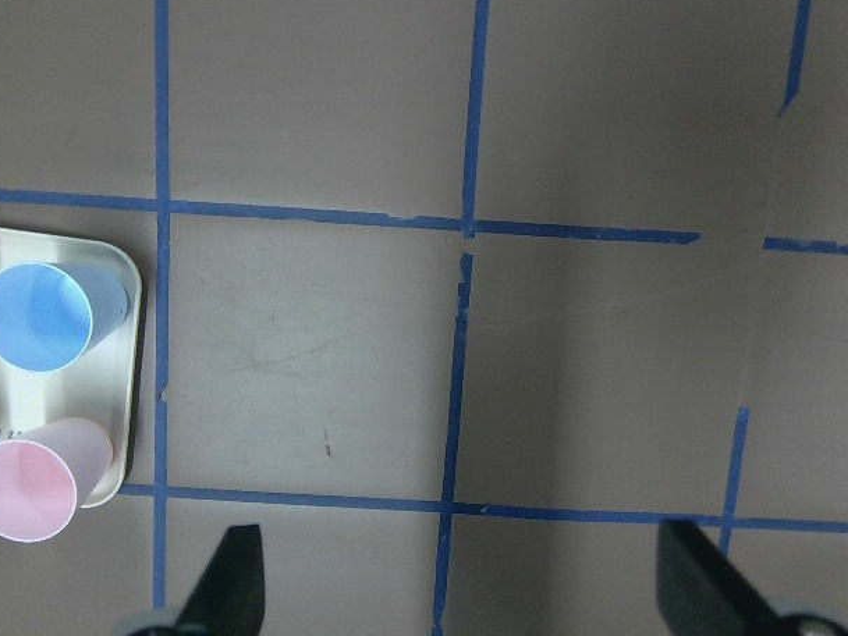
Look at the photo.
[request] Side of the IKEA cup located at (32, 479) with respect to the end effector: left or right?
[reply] Left
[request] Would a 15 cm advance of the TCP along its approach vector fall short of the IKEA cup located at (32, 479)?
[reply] Yes
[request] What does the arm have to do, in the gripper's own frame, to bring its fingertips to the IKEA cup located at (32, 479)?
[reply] Left by 28.4 cm, down by 10.2 cm, forward by 29.7 cm
